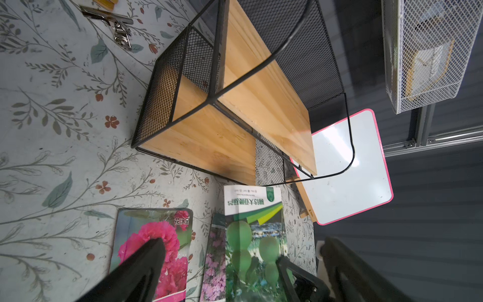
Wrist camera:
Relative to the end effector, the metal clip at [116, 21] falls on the left.
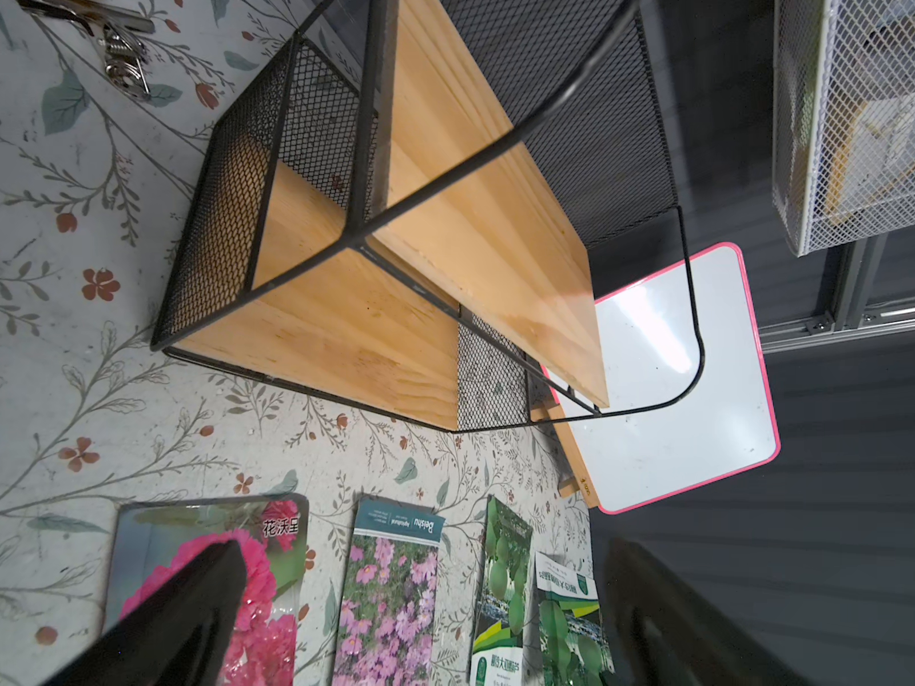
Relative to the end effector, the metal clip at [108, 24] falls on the left.
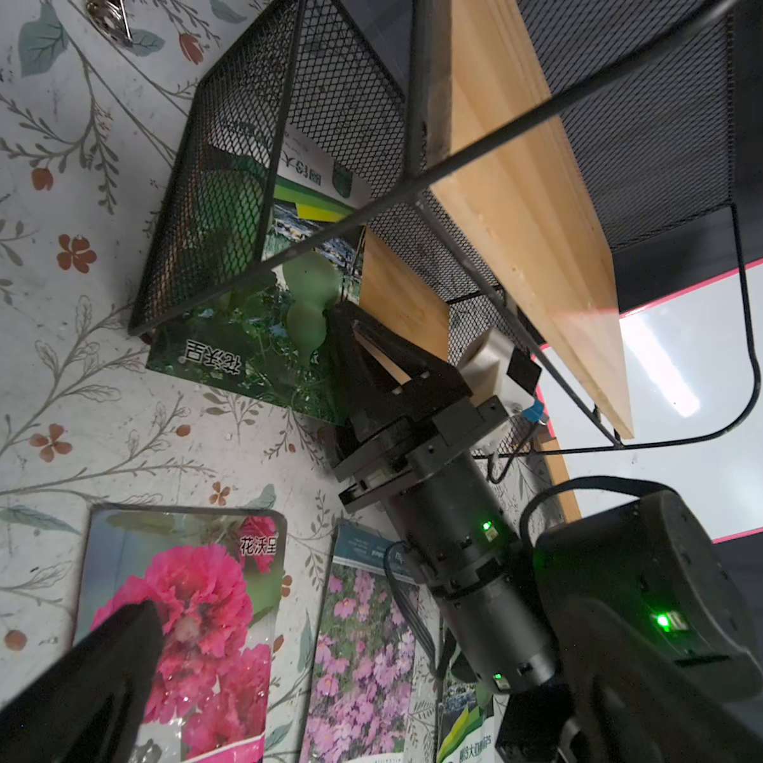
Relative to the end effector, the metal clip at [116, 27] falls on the left.
